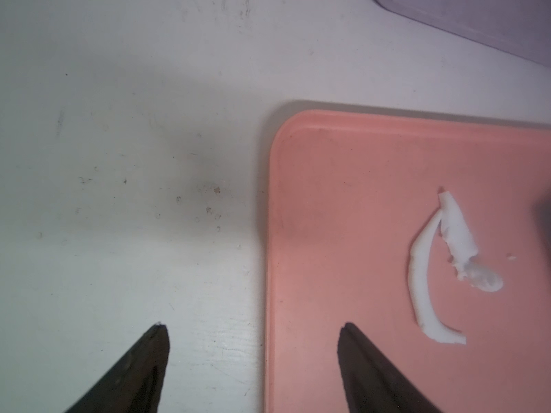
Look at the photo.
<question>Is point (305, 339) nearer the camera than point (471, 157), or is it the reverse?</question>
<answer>point (305, 339)</answer>
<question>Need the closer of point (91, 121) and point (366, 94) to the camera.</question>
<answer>point (91, 121)</answer>
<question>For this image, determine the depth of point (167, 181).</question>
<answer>0.161 meters</answer>
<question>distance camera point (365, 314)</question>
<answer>0.195 meters</answer>
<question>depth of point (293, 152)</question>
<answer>0.179 meters</answer>
